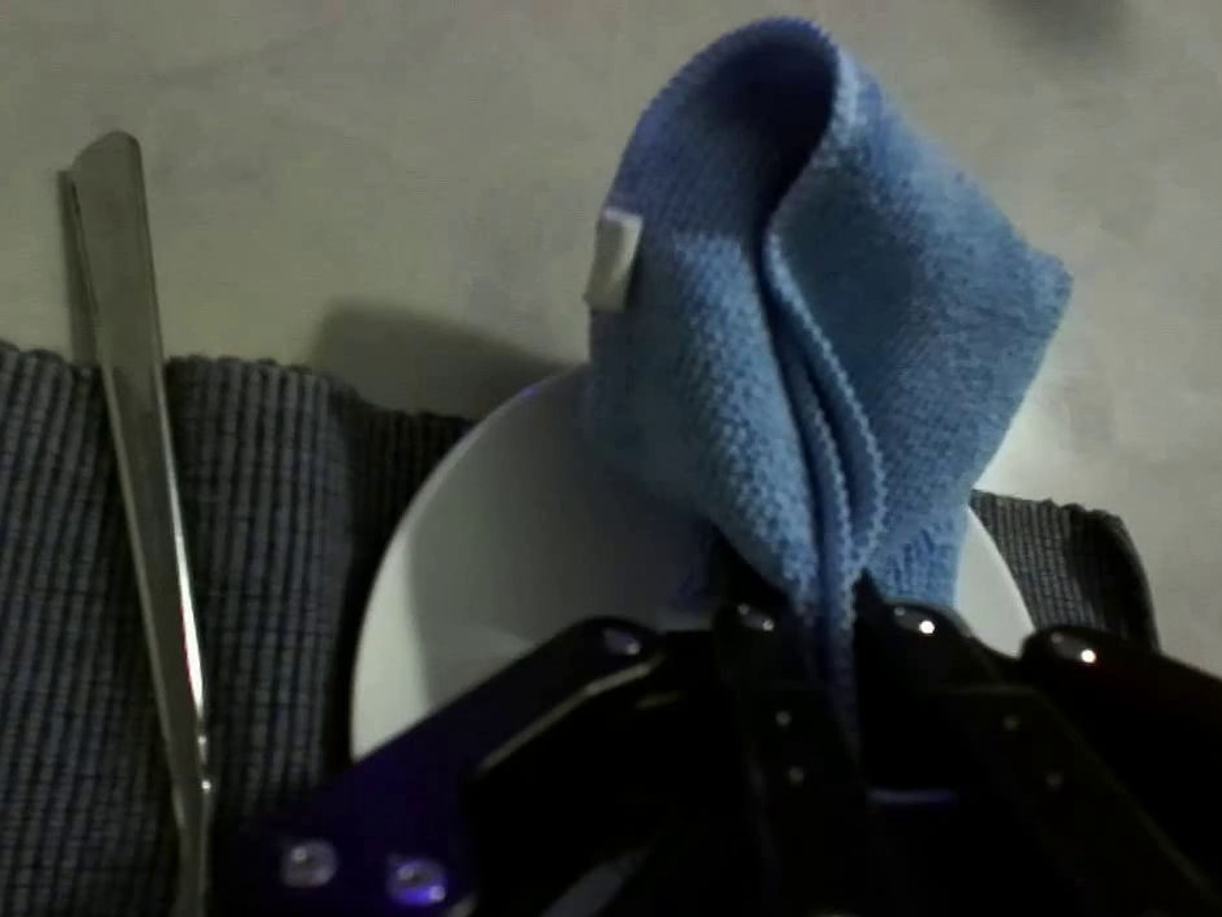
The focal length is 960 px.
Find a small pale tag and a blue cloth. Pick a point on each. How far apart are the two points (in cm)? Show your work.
Small pale tag: at (612, 259), depth: about 14.5 cm
Blue cloth: at (825, 340), depth: about 14.8 cm
Offset across the image: about 3.5 cm
Depth offset = 14.8 - 14.5 = 0.3 cm
Total distance = sqrt(offset across the image^2 + depth offset^2) = sqrt(3.5^2 + 0.3^2) = 3.5 cm
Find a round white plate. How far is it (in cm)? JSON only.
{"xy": [509, 523], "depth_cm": 17.2}
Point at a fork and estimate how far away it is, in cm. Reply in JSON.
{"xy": [152, 523], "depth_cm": 15.0}
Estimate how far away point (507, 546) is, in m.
0.171
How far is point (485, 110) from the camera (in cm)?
20.5
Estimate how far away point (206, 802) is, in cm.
14.0
